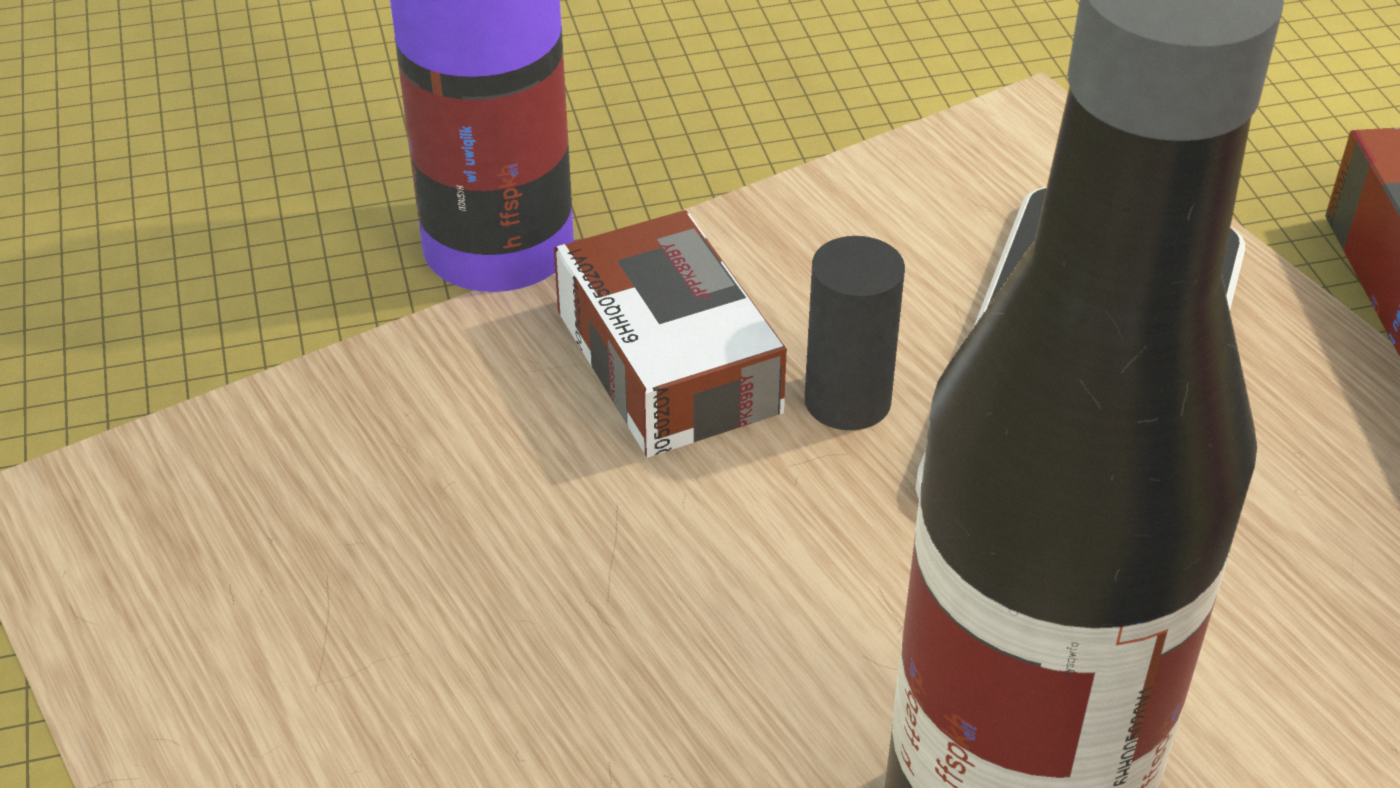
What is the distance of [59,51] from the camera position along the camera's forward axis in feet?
2.236

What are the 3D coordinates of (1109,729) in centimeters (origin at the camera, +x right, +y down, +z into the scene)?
(8.0, 6.6, 36.9)

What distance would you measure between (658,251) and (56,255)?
196 millimetres

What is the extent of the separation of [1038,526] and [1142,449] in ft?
0.076

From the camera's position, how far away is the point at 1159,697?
36.9cm

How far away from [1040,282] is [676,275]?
0.240 metres

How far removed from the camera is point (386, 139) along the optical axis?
64.4cm

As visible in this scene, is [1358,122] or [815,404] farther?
[1358,122]

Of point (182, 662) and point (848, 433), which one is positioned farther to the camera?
point (848, 433)

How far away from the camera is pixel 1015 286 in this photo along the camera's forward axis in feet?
1.078

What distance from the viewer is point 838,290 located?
20.06 inches

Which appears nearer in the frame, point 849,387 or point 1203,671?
point 1203,671

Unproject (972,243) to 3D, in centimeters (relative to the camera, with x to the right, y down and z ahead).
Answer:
(8.7, -4.8, 60.4)

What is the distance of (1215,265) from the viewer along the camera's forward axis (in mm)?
311

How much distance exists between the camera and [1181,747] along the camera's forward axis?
46.5cm

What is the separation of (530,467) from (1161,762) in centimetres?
20.7

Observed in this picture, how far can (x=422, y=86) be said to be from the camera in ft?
1.770

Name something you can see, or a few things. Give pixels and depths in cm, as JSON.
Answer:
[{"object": "cylinder", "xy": [853, 331], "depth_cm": 51.7}, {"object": "bottle", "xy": [1092, 430], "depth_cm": 32.1}]
